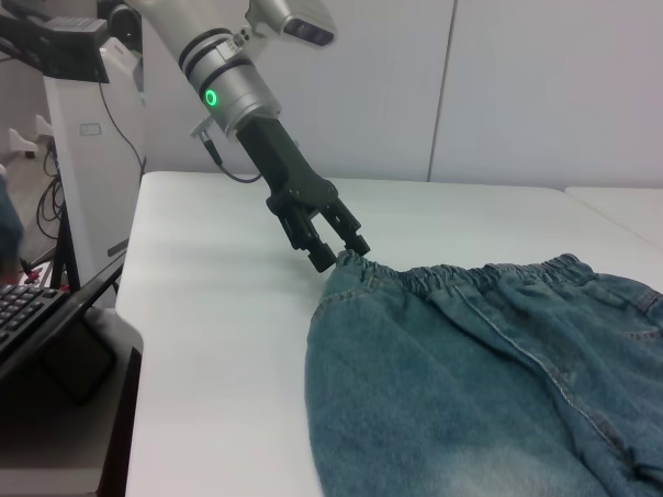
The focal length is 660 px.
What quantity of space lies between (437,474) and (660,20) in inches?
32.00

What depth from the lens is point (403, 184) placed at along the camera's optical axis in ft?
3.125

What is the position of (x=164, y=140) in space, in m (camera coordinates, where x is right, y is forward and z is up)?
(-0.222, 0.892, 0.143)

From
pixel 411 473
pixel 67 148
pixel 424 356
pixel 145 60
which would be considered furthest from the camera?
pixel 67 148

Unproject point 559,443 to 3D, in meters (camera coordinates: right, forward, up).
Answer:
(0.142, 0.415, -0.122)

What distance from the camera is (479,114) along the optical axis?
0.940 metres

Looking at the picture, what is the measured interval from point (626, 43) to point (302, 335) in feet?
2.297

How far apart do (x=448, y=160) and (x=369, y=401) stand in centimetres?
59.1

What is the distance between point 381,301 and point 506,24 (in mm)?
522

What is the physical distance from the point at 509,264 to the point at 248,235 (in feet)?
0.891

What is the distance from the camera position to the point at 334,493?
363 millimetres

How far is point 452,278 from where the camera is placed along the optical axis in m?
0.597

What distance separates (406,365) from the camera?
48.0 cm

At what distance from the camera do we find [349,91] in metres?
0.893

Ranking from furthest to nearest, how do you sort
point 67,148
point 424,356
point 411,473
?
point 67,148, point 424,356, point 411,473

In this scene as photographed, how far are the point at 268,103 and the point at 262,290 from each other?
0.161 metres

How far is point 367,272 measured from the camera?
1.903 ft

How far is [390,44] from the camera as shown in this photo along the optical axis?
874 mm

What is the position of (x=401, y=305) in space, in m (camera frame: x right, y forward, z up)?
(0.058, 0.553, -0.048)

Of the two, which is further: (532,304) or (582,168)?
(582,168)

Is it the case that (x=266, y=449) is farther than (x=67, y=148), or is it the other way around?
(x=67, y=148)

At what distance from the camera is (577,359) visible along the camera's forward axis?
0.493 metres
